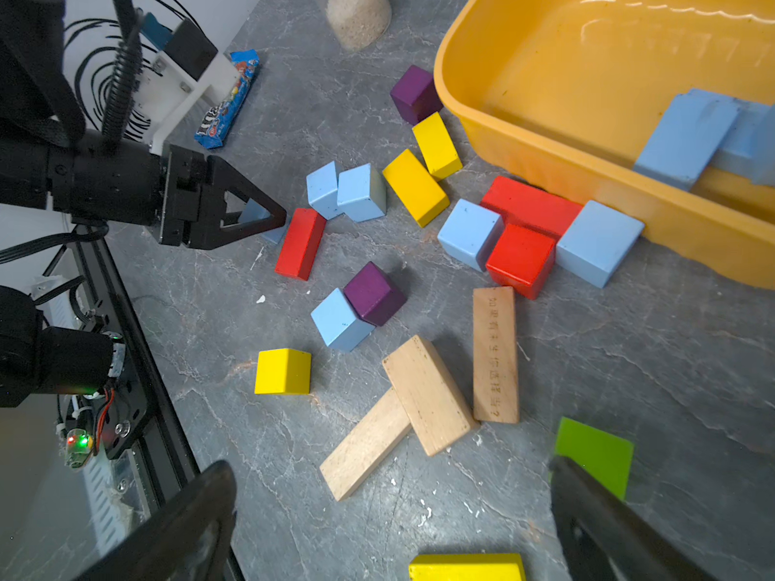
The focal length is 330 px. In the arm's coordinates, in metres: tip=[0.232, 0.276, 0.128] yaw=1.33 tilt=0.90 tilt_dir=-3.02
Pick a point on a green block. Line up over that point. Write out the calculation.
Green block: pixel (602, 452)
Spot straight below the gripper: (474, 447)
Error right in the image ≈ 0.064 m
Error up in the image ≈ 0.002 m
Image right, in the arm's axes = (cos(yaw), sin(yaw)) = (cos(1.33), sin(1.33)) = (0.238, 0.971)
Image up, in the arm's axes = (-sin(yaw), cos(yaw)) = (-0.971, 0.238)
Move = error right × image right + error up × image up = 0.064 × (0.238, 0.971) + 0.002 × (-0.971, 0.238) = (0.013, 0.063) m
New position = tip + move = (0.232, 0.276) + (0.013, 0.063) = (0.245, 0.339) m
Distance to move = √(0.013² + 0.063²) = 0.064 m
Lined up before moving (within 0.02 m)? 0.064 ≥ 0.02, so no
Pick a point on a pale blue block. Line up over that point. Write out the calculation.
Pale blue block: pixel (344, 329)
Spot straight below the gripper: (474, 447)
Error right in the image ≈ -0.078 m
Error up in the image ≈ 0.069 m
Image right, in the arm's axes = (cos(yaw), sin(yaw)) = (cos(1.33), sin(1.33)) = (0.238, 0.971)
Image up, in the arm's axes = (-sin(yaw), cos(yaw)) = (-0.971, 0.238)
Move = error right × image right + error up × image up = -0.078 × (0.238, 0.971) + 0.069 × (-0.971, 0.238) = (-0.086, -0.059) m
New position = tip + move = (0.232, 0.276) + (-0.086, -0.059) = (0.146, 0.217) m
Distance to move = √((-0.086)² + (-0.059)²) = 0.104 m
Lined up before moving (within 0.02 m)? 0.104 ≥ 0.02, so no
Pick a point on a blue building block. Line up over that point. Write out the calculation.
Blue building block: pixel (596, 243)
Spot straight below the gripper: (474, 447)
Error right in the image ≈ 0.079 m
Error up in the image ≈ 0.098 m
Image right, in the arm's axes = (cos(yaw), sin(yaw)) = (cos(1.33), sin(1.33)) = (0.238, 0.971)
Image up, in the arm's axes = (-sin(yaw), cos(yaw)) = (-0.971, 0.238)
Move = error right × image right + error up × image up = 0.079 × (0.238, 0.971) + 0.098 × (-0.971, 0.238) = (-0.076, 0.100) m
New position = tip + move = (0.232, 0.276) + (-0.076, 0.100) = (0.156, 0.376) m
Distance to move = √((-0.076)² + 0.100²) = 0.126 m
Lined up before moving (within 0.02 m)? 0.126 ≥ 0.02, so no
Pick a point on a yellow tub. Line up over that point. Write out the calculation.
Yellow tub: pixel (561, 77)
Spot straight below the gripper: (474, 447)
Error right in the image ≈ 0.084 m
Error up in the image ≈ 0.231 m
Image right, in the arm's axes = (cos(yaw), sin(yaw)) = (cos(1.33), sin(1.33)) = (0.238, 0.971)
Image up, in the arm's axes = (-sin(yaw), cos(yaw)) = (-0.971, 0.238)
Move = error right × image right + error up × image up = 0.084 × (0.238, 0.971) + 0.231 × (-0.971, 0.238) = (-0.204, 0.137) m
New position = tip + move = (0.232, 0.276) + (-0.204, 0.137) = (0.028, 0.413) m
Distance to move = √((-0.204)² + 0.137²) = 0.246 m
Lined up before moving (within 0.02 m)? 0.246 ≥ 0.02, so no
